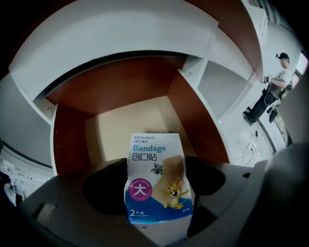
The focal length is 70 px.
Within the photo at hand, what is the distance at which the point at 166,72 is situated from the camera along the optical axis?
0.466 feet

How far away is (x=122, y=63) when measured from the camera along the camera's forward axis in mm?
90

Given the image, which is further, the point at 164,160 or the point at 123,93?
the point at 123,93

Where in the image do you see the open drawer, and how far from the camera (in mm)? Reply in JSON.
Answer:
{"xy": [121, 128], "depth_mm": 176}

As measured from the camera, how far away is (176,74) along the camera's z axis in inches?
5.91

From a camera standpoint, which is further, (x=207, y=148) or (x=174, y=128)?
(x=174, y=128)

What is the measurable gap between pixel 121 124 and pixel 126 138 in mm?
40

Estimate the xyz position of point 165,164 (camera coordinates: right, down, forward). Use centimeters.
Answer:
(1.3, 6.2, 9.7)

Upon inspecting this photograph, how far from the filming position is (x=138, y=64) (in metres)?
0.104

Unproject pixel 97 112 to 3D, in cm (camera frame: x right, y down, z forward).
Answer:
(-16.0, -2.8, 17.1)

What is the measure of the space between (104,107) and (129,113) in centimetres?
6.9

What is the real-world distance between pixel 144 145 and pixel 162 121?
101mm

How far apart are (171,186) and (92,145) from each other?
201mm

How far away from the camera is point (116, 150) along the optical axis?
157 mm

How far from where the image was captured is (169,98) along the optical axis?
212mm

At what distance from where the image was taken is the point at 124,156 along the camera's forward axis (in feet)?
0.507

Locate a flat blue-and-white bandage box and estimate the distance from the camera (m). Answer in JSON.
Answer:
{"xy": [156, 150], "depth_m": 0.105}

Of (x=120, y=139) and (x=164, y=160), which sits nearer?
(x=164, y=160)

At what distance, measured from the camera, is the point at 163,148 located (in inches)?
4.22
